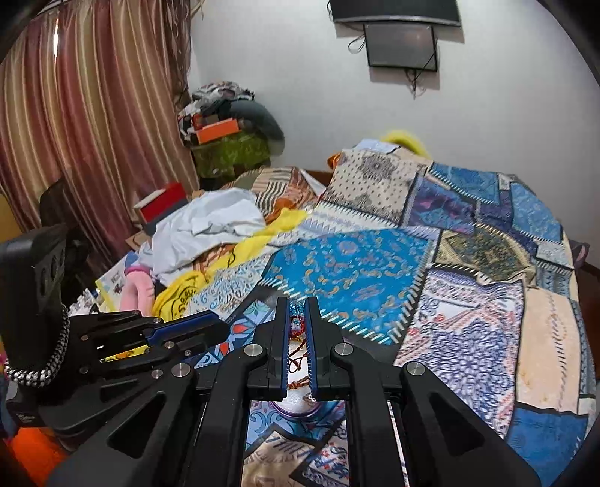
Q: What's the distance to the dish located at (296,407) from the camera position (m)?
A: 0.175
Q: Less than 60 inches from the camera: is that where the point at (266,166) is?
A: No
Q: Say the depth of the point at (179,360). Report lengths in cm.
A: 11.7
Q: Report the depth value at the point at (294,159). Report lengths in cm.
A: 172.2
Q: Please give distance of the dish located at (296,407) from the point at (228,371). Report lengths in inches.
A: 6.1
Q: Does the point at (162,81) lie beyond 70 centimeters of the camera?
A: Yes
